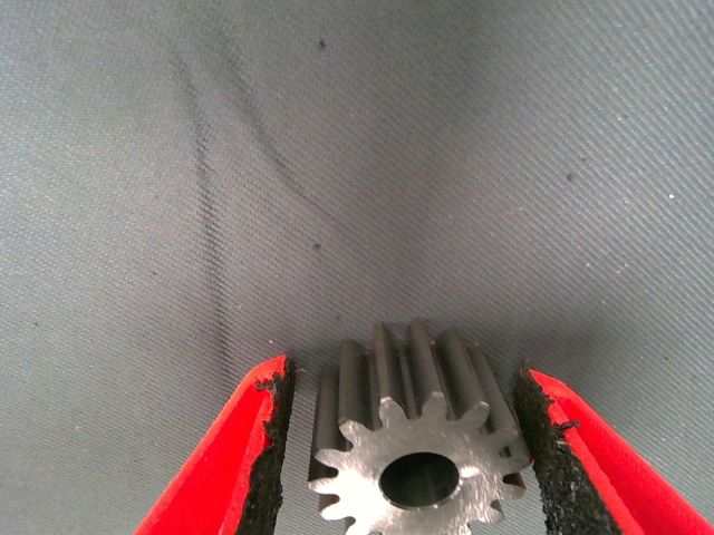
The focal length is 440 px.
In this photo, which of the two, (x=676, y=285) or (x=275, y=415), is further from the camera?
(x=676, y=285)

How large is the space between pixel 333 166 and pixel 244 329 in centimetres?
4.1

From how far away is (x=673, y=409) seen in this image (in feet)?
0.378

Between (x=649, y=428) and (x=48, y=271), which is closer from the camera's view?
(x=48, y=271)

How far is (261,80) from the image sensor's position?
2.96 inches

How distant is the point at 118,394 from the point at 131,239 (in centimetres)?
4.2

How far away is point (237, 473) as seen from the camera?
0.063 m

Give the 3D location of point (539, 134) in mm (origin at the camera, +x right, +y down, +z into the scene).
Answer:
(33, -26, 81)

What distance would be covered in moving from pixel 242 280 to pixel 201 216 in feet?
0.051

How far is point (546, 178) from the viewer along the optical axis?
0.278 ft

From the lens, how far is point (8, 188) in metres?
0.079

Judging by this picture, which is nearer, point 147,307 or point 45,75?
point 45,75

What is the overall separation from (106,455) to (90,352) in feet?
0.109

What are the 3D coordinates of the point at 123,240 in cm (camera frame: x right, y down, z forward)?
(-4.8, -0.7, 8.5)

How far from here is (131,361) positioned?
9.9 cm

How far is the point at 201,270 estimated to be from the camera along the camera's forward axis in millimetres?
90

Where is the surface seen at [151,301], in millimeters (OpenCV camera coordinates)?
(-45, 6, 92)

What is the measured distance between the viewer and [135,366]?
0.328ft

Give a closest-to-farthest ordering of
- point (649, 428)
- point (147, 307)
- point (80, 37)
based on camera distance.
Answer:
point (80, 37) < point (147, 307) < point (649, 428)

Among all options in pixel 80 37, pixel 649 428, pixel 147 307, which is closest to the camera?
pixel 80 37

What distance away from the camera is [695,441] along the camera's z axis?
12.0cm

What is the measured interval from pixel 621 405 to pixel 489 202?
2.77 inches

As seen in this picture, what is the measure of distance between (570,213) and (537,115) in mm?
21
